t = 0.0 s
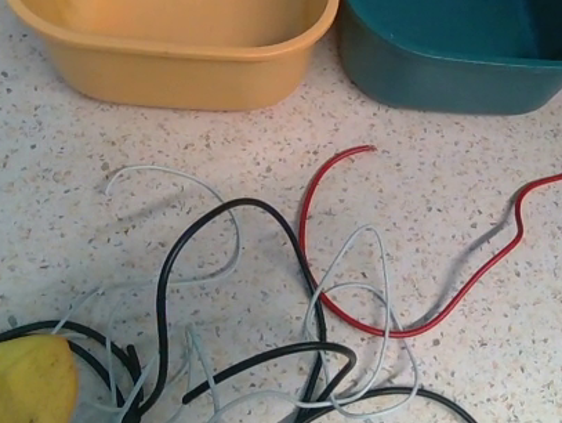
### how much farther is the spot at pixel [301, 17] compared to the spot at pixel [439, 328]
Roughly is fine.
0.07 meters

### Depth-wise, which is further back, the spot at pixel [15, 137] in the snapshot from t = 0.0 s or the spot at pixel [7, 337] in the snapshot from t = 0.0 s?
The spot at pixel [15, 137] in the snapshot from t = 0.0 s

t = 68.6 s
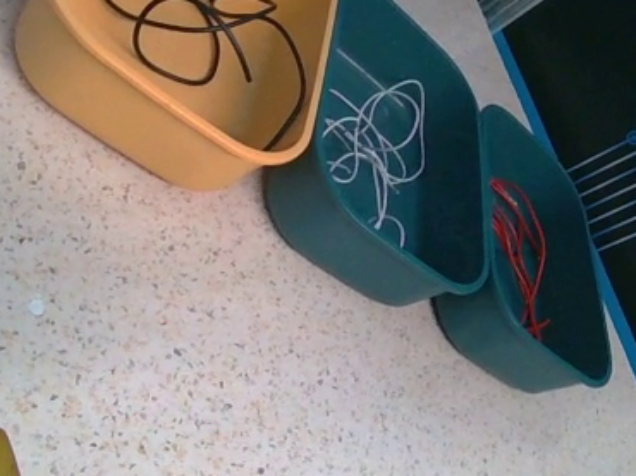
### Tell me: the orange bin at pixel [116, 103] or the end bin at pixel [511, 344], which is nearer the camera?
The orange bin

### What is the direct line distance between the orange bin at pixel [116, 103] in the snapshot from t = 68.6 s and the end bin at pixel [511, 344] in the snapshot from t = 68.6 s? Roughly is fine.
0.31 meters

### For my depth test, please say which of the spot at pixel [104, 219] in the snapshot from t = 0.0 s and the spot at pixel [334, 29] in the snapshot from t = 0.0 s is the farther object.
The spot at pixel [334, 29] in the snapshot from t = 0.0 s

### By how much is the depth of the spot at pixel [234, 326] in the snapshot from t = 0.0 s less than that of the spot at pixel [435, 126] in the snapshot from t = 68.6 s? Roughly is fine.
0.32 meters

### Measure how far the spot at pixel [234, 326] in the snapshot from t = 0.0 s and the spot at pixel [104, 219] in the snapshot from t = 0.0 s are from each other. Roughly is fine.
0.08 meters

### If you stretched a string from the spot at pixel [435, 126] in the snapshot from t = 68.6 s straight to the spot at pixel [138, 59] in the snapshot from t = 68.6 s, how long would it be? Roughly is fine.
0.28 meters

